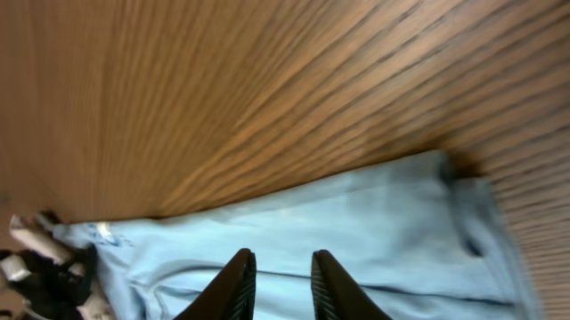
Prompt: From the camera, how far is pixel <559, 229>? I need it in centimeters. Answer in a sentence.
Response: Pixel <559, 229> has a depth from the camera of 10.9 cm.

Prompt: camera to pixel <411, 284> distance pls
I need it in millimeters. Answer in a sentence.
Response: From the viewpoint of this photo, pixel <411, 284> is 158 mm away.

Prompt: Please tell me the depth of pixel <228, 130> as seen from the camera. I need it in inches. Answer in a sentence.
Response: The estimated depth of pixel <228, 130> from the camera is 7.4 in.

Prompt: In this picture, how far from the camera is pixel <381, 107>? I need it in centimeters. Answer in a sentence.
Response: The range from the camera to pixel <381, 107> is 12.6 cm.

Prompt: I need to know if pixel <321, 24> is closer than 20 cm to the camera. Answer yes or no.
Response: Yes.

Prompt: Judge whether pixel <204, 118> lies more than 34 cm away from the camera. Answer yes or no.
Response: No.

